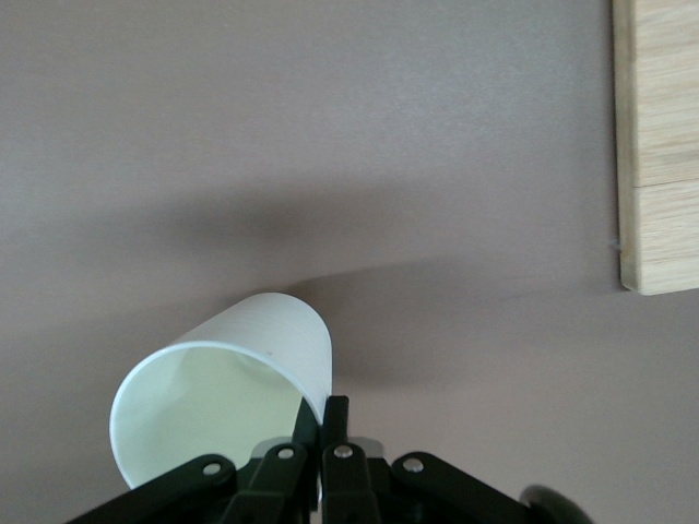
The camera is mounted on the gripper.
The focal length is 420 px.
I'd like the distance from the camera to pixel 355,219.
22 centimeters
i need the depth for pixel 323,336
21 centimeters
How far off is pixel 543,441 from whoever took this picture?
24 centimeters
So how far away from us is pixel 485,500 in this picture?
9 centimeters
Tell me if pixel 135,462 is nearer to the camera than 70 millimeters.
no
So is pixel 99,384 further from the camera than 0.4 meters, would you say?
no
